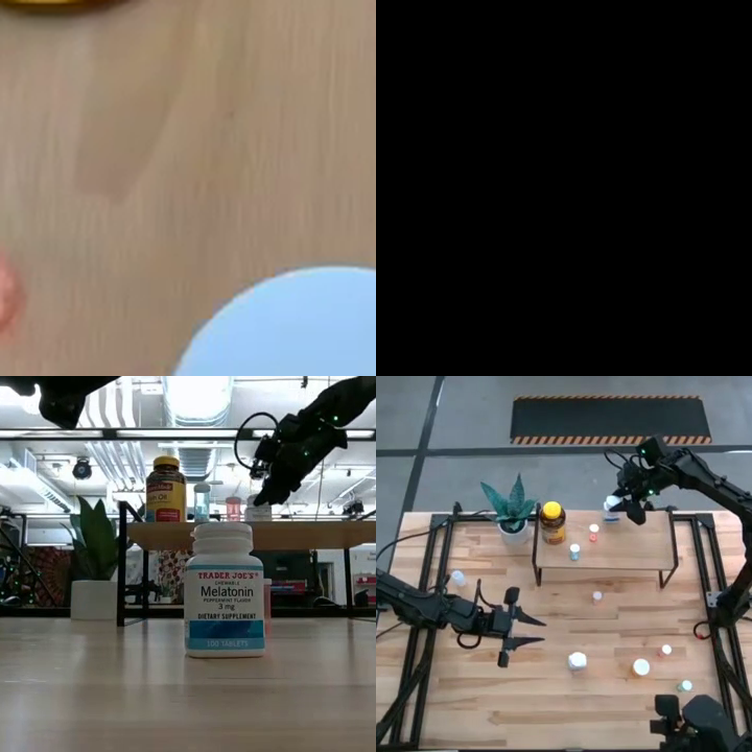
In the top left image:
depth from camera for the spot at (91,141)
a. 78.3 inches b. 18.2 inches c. 8.8 inches d. 37.8 inches
Answer: c
What's the range from the camera to the spot at (190,250)?
a. 15.9 inches b. 8.0 inches
Answer: b
Distance, the spot at (148,97) to the spot at (104,284)?
a. 2.2 inches b. 1.0 inches
Answer: a
How far is the spot at (91,141) away from the spot at (307,97)?
a. 3.5 inches b. 5.5 inches c. 1.4 inches d. 2.2 inches
Answer: d
The spot at (8,1) — depth?
a. 19.9 inches b. 9.9 inches
Answer: b
Let me know whether the spot at (307,97) is farther from the camera than 20 inches.
a. No b. Yes
Answer: a
I want to know how far the spot at (104,284) is from the camera.
a. 3.7 inches b. 7.9 inches c. 1.7 inches
Answer: b
